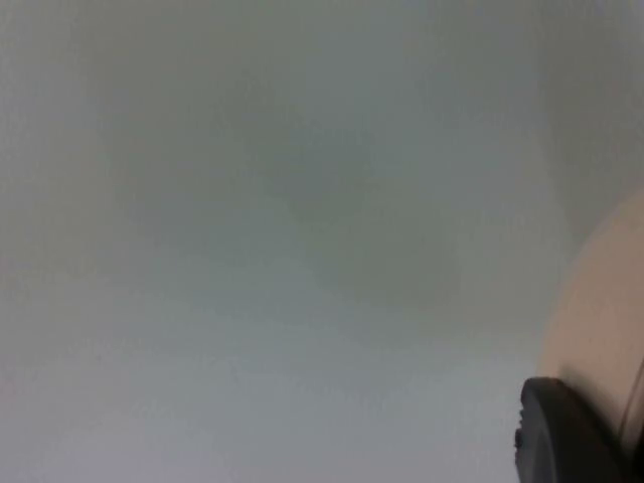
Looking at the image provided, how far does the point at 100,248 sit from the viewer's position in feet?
0.80

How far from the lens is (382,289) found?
0.25 metres

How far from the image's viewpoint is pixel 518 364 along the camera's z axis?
0.25m

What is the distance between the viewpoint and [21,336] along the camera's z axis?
9.70 inches

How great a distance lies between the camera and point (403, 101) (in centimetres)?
23.7

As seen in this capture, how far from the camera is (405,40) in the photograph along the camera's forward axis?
9.21 inches

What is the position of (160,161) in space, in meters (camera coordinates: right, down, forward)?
(-0.064, -0.035, 0.238)

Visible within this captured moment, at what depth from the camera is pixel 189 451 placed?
0.833ft

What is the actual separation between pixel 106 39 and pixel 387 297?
5.72 inches

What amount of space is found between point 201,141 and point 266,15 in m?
0.05

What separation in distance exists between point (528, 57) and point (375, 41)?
5.8 cm

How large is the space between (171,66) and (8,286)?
10.7 centimetres

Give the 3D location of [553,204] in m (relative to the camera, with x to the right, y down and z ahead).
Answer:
(0.089, -0.019, 0.243)

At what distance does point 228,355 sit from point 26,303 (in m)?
0.08

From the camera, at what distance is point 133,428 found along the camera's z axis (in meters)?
0.25

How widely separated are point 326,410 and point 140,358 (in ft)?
0.26

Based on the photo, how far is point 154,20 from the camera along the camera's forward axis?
0.23 metres

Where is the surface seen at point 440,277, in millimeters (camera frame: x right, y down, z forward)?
(46, 10, 246)
